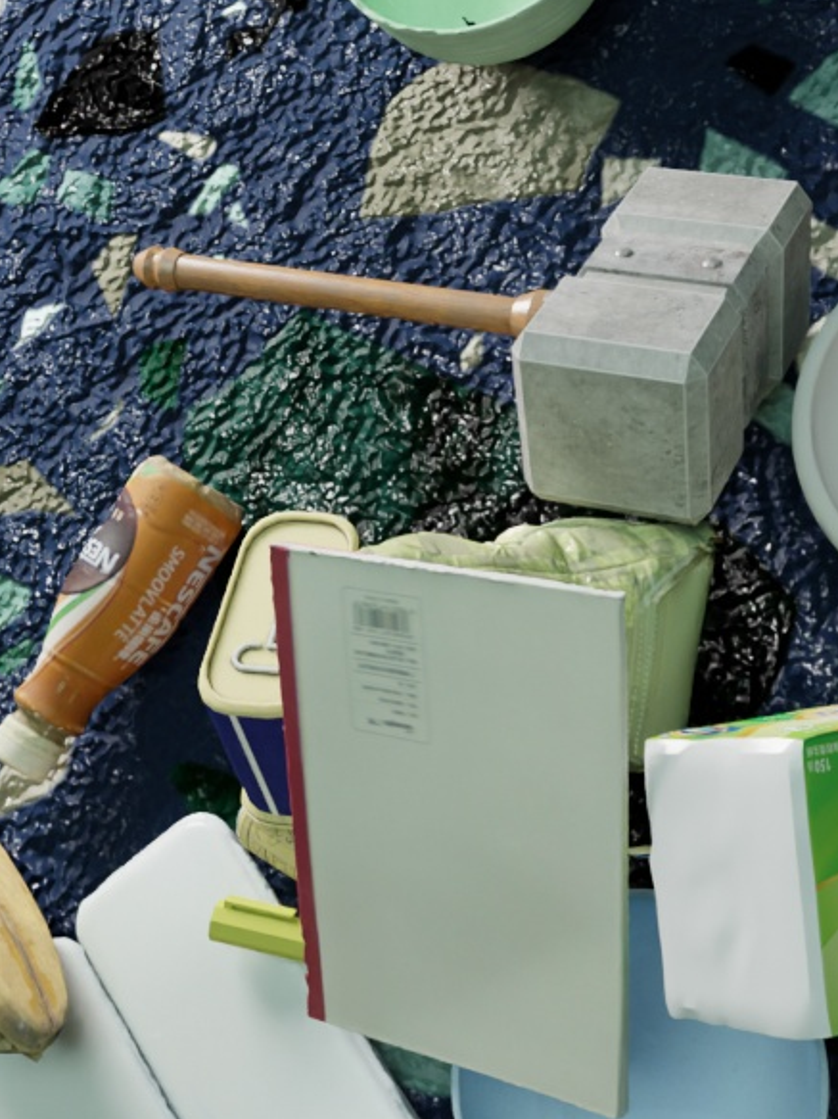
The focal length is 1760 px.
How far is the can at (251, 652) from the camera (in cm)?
78.8
